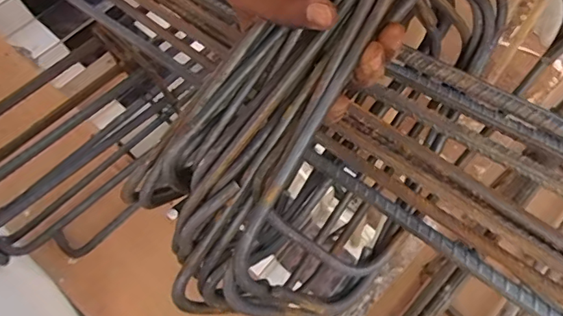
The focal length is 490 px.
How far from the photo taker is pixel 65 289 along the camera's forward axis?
73.4 cm

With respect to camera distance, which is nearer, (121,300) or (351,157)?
(351,157)

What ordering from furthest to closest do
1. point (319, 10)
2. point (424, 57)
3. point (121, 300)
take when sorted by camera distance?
point (121, 300) → point (424, 57) → point (319, 10)

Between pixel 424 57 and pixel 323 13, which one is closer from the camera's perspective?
pixel 323 13

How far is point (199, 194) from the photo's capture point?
291mm

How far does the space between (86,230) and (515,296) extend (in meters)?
0.629

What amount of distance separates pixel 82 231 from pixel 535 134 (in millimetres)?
649

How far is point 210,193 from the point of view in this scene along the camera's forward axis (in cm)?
29.3

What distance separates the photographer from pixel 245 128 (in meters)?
0.294

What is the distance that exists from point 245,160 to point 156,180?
5.8 cm

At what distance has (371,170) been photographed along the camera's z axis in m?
0.332

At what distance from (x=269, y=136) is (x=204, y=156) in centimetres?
4.2

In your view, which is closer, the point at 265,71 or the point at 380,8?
the point at 380,8

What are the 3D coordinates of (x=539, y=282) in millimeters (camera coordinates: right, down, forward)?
(146, 70, 269)

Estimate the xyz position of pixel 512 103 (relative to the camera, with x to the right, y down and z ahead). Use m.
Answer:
(0.146, -0.034, 0.290)

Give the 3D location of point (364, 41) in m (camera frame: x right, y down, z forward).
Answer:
(0.047, -0.065, 0.261)

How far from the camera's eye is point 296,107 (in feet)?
0.938

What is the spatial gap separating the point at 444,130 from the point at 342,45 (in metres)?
0.096

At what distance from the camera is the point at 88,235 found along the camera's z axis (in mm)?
755

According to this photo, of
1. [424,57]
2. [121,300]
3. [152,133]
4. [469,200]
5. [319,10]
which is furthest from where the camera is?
[152,133]

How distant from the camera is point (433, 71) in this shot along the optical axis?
32.0 centimetres

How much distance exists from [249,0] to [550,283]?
23.2 centimetres

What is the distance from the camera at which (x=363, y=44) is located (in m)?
0.261
